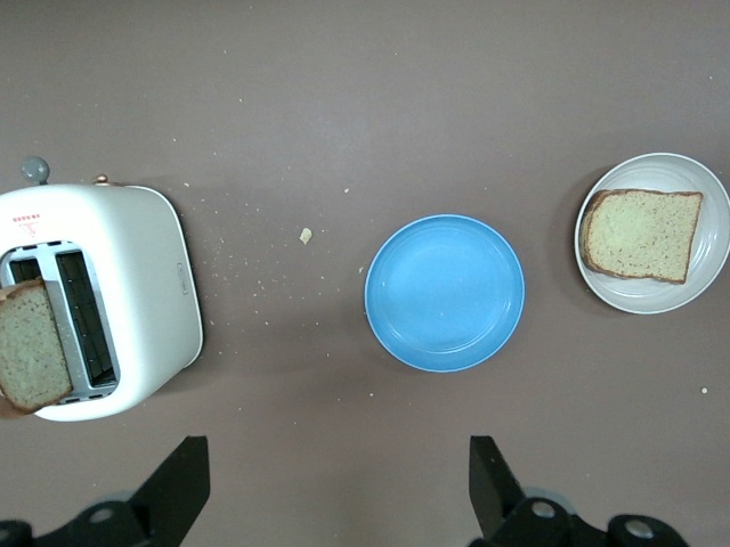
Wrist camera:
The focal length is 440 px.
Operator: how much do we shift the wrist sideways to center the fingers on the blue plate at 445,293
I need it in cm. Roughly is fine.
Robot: Right: 11 cm
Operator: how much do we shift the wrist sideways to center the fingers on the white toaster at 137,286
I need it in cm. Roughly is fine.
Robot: Left: 21 cm
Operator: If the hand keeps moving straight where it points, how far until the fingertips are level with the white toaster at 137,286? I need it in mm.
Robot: ~256 mm
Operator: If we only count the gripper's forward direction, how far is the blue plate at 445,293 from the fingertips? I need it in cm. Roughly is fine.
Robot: ~40 cm
